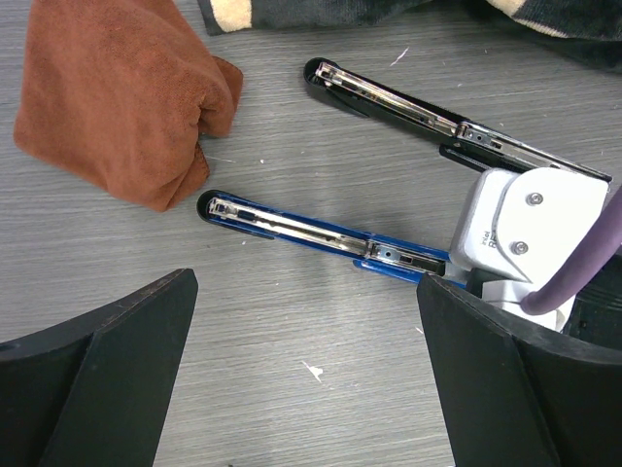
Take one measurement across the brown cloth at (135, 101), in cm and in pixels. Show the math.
Real size ≈ 15.0 cm
Endpoints: (22, 87), (233, 114)
Size in the image = sqrt((233 - 22)^2 + (114 - 87)^2) = 213 px
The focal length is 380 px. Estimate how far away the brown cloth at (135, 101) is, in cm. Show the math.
Distance from the camera = focal length * real size / size in the image = 380 * 15.0 / 213 = 26.8 cm
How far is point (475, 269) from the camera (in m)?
0.147
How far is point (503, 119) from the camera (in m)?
0.354
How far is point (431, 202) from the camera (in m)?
0.344
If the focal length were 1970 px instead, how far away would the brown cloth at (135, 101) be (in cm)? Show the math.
Distance from the camera = focal length * real size / size in the image = 1970 * 15.0 / 213 = 138.7 cm
